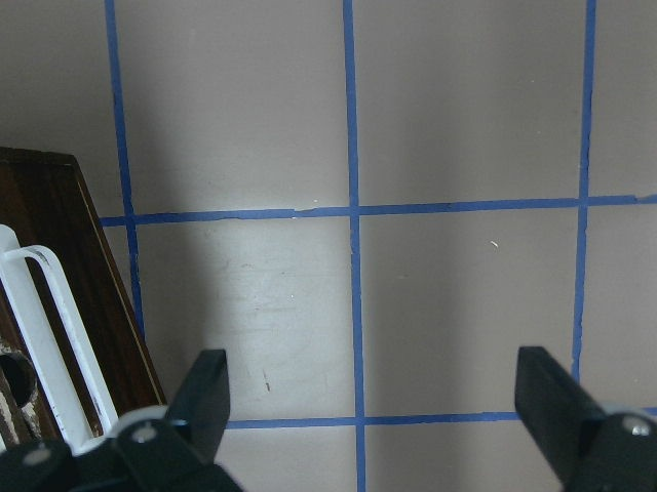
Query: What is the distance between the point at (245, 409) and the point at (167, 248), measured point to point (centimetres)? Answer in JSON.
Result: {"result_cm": 20}
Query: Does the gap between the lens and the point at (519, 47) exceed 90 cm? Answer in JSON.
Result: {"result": false}
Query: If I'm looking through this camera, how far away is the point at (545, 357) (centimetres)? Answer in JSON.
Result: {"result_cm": 13}
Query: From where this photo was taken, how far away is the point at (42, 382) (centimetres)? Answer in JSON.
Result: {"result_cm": 35}
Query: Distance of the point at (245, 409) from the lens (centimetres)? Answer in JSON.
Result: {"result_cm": 54}
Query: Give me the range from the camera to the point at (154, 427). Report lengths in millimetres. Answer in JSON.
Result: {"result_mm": 100}
